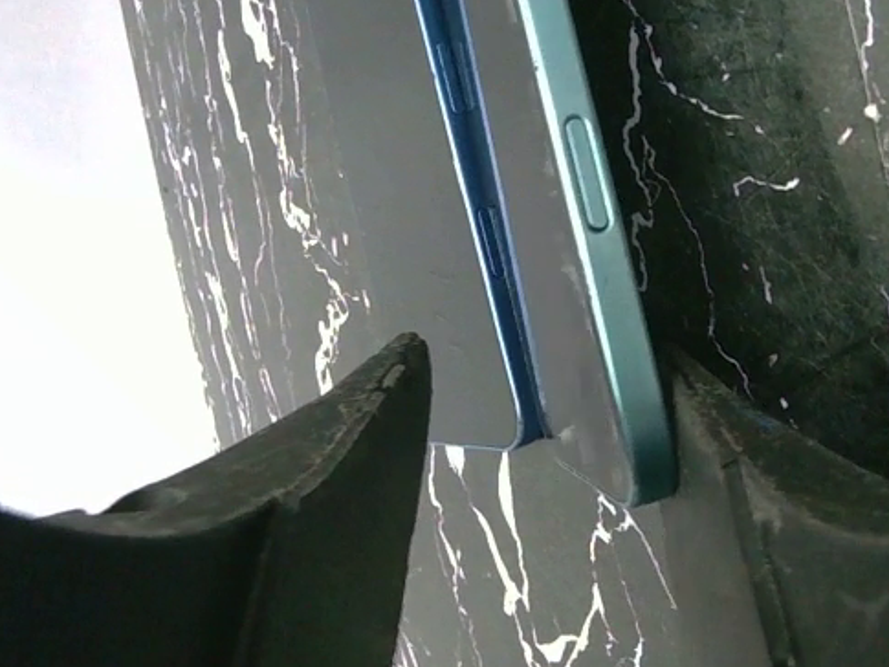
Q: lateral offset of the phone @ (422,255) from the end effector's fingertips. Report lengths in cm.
left: 3.1 centimetres
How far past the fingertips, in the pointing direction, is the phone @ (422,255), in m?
0.057 metres
